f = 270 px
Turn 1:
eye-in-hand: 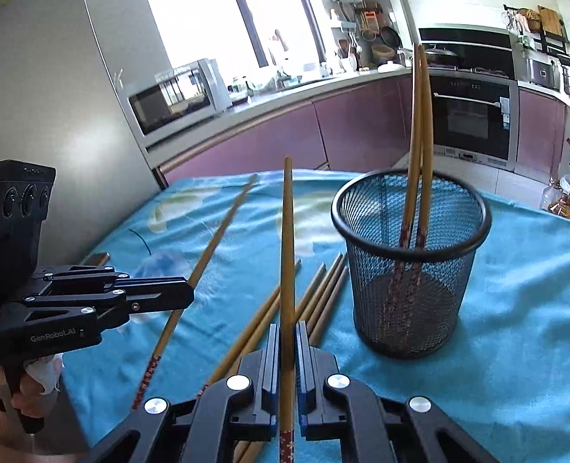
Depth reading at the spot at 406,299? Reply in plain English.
About 0.12 meters from the camera.

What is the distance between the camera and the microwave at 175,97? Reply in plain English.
Depth: 0.81 meters.

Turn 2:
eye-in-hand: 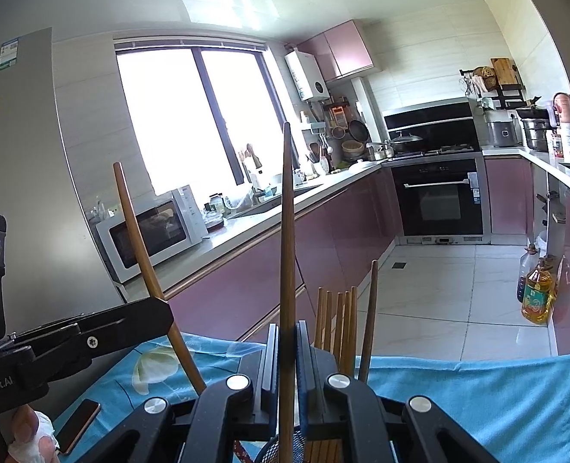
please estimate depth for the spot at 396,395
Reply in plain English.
I'd say 0.24 meters.

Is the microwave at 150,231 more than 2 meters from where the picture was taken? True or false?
false

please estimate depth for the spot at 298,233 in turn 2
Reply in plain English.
The depth is 1.25 meters.

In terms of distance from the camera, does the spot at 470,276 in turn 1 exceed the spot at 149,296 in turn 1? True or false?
true

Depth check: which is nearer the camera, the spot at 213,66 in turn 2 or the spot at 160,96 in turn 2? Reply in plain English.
The spot at 160,96 in turn 2 is the nearer one.

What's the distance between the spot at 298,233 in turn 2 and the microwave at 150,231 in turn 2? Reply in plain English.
I'd say 0.66 meters.

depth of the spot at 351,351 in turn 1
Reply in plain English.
I'd estimate 0.17 meters.

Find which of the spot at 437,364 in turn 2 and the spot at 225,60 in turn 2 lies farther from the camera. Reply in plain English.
The spot at 225,60 in turn 2, by depth.

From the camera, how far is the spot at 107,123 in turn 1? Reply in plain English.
Estimated at 0.47 meters.

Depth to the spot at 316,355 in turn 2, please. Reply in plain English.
The camera is 0.09 meters from the spot at 316,355 in turn 2.

